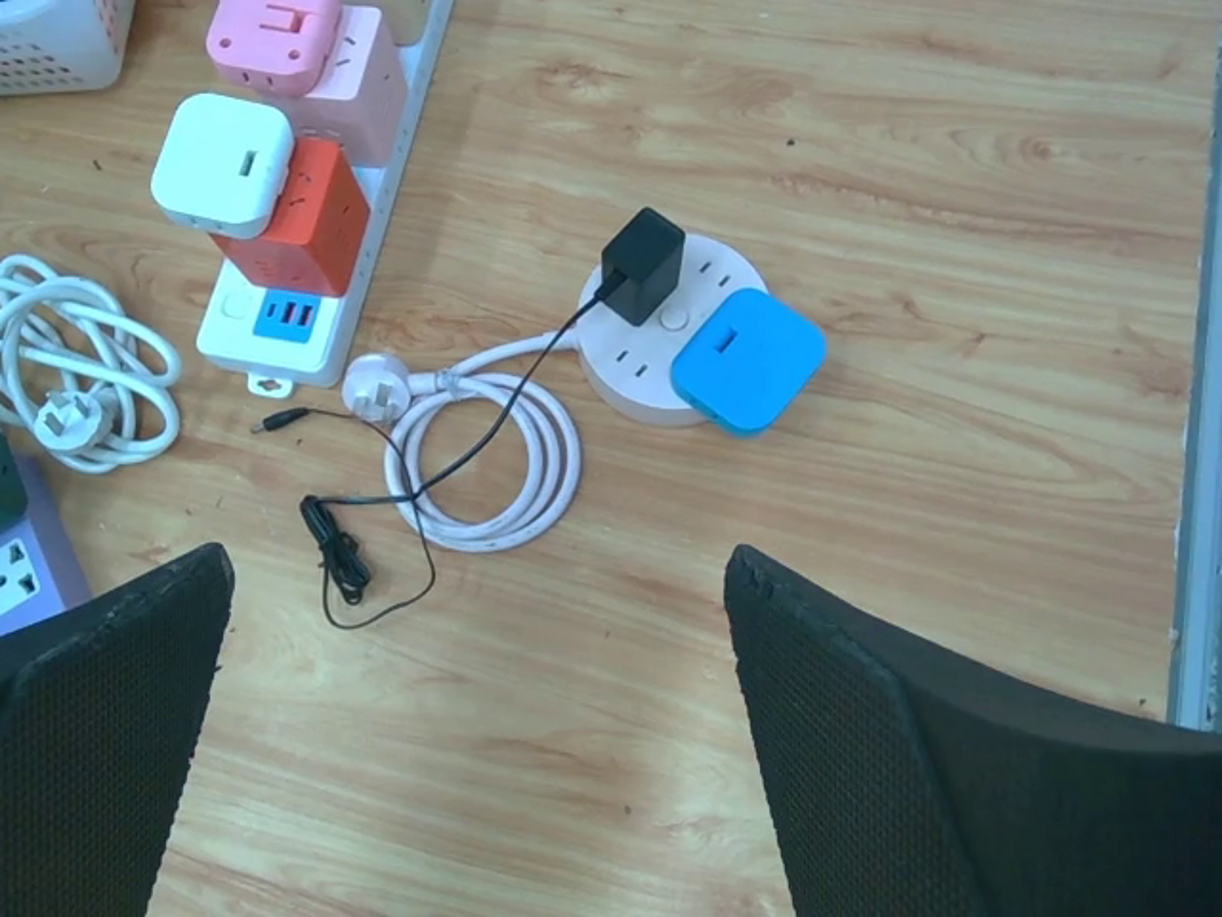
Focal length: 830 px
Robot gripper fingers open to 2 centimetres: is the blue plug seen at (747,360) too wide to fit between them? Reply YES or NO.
YES
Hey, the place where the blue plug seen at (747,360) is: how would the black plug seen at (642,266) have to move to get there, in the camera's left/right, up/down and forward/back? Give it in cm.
right by 5.3 centimetres; down by 4.2 centimetres; forward by 1.5 centimetres
